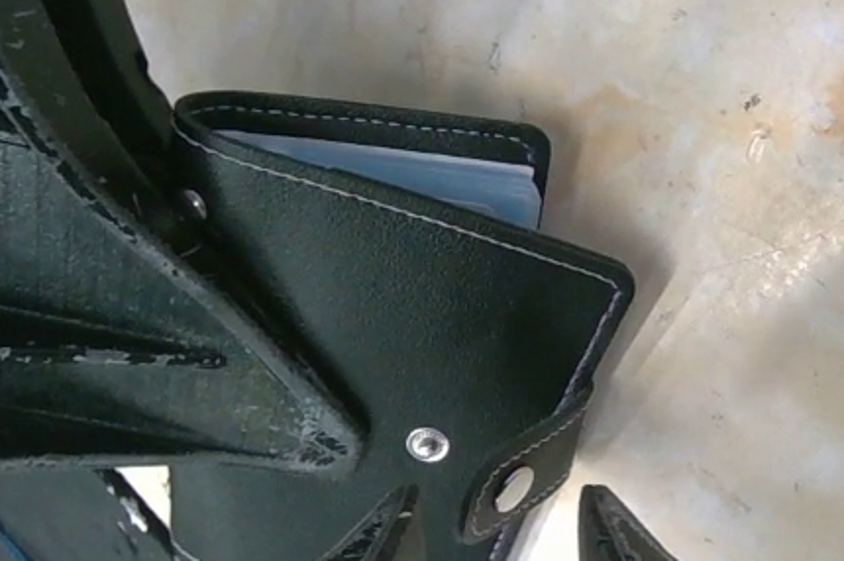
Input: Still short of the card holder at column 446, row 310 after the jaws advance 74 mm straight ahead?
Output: no
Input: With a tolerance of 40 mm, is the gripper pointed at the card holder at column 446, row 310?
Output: yes
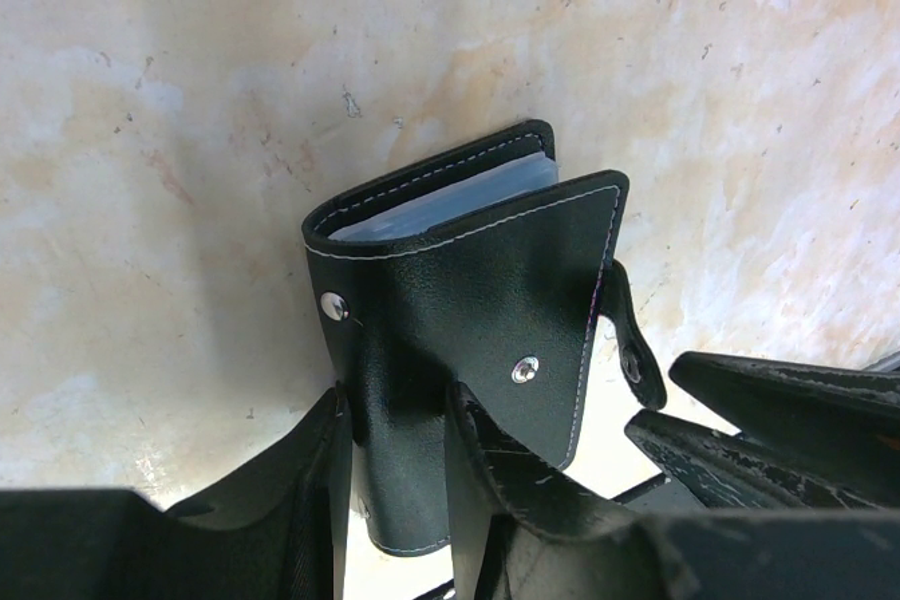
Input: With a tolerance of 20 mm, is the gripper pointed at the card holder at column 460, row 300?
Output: no
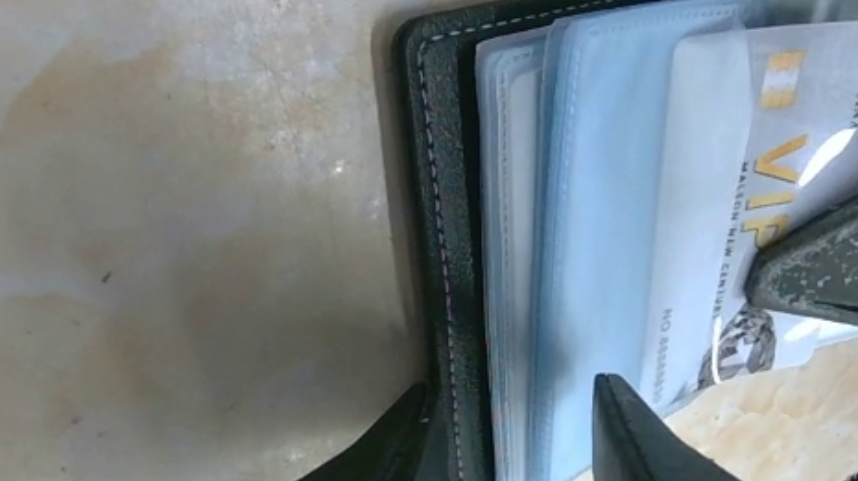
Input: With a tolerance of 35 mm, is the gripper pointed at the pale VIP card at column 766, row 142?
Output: no
